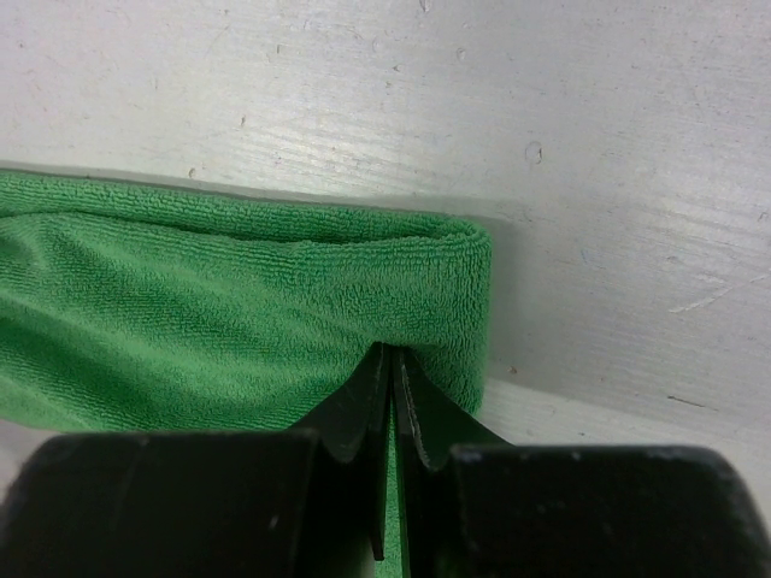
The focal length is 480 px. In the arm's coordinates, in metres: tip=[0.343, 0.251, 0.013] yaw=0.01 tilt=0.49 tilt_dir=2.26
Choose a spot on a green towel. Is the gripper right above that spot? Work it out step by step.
Green towel: pixel (162, 307)
Where the gripper would land: (396, 344)
Gap right in the image ≈ -0.079 m
Gap up in the image ≈ 0.007 m
Image right, in the arm's axes = (cos(yaw), sin(yaw)) = (cos(0.01), sin(0.01)) = (1.000, 0.010)
Image up, in the arm's axes = (-sin(yaw), cos(yaw)) = (-0.010, 1.000)
Move = gap right × image right + gap up × image up = -0.079 × (1.000, 0.010) + 0.007 × (-0.010, 1.000) = (-0.079, 0.006) m
New position = tip + move = (0.343, 0.251) + (-0.079, 0.006) = (0.264, 0.257) m
Length of the move = √((-0.079)² + 0.006²) = 0.079 m
Lined up (within 0.02 m)? 0.079 ≥ 0.02, so no
